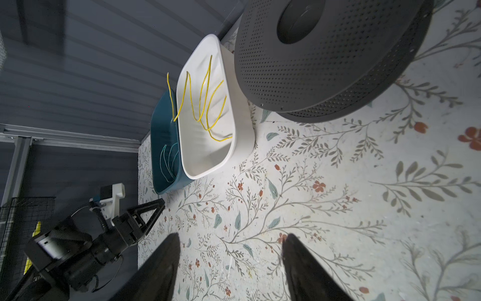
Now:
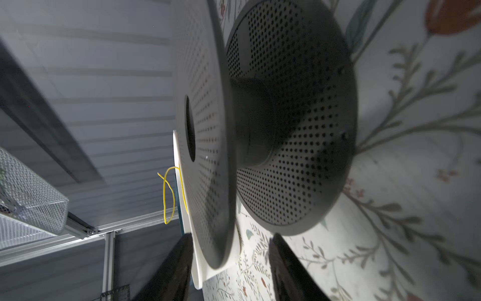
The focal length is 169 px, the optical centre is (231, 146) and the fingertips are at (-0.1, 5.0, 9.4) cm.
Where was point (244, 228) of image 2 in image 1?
[264, 133]
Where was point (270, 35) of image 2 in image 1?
out of view
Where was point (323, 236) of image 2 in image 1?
[365, 112]
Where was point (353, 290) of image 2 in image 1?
[379, 135]
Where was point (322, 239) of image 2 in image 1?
[363, 114]
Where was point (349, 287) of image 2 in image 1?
[375, 135]
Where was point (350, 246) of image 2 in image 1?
[386, 111]
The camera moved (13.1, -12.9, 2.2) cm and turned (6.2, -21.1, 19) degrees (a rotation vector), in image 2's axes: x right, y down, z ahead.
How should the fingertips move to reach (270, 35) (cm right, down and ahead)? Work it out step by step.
Match in image 1: out of view, so can't triangulate
Depth by eye ≈ 12.6 cm
Right of the camera ≈ 2.9 cm
Down from the camera ≈ -7.8 cm
Offset = (right, down, depth) − fingertips = (2.9, -7.8, 12.6) − (-0.1, 5.0, 9.4) = (3.0, -12.8, 3.2) cm
Would the fingertips close on that exact spot? no
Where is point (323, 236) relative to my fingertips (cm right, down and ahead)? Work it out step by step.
Match in image 1: (365, 112)
Lens distortion: small
Without the rotation = (365, 112) rotated by (-6.2, 21.1, -19) degrees = (476, 46)
Disparity in y = 46 − 236 = -190 px
Pixels from centre = 46 − 146 = -100 px
Depth = (focal length × move down − pixels from centre × move ahead) / disparity = (169 × (-12.9) − (-100) × 2.2) / (-190) = (-2180.1 − (-220)) / (-190) = -1960.1 / (-190) = 10.3 cm
Right of the camera ≈ 5.6 cm
Down from the camera ≈ 5.1 cm
Offset = (right, down, depth) − fingertips = (5.6, 5.1, 10.3) − (-0.1, 5.0, 9.4) = (5.7, 0.1, 0.9) cm
Would the fingertips close on that exact spot? no
